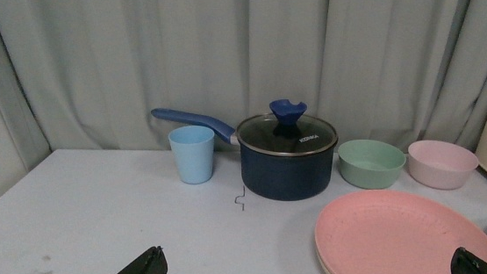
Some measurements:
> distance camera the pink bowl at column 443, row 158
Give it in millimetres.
I'd say 673 millimetres.
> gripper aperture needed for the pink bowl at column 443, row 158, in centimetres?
Something like 11.2 centimetres.
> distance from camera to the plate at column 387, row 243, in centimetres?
Depth: 47.3 centimetres.
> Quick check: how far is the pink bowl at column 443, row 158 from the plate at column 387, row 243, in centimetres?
Around 29.5 centimetres.
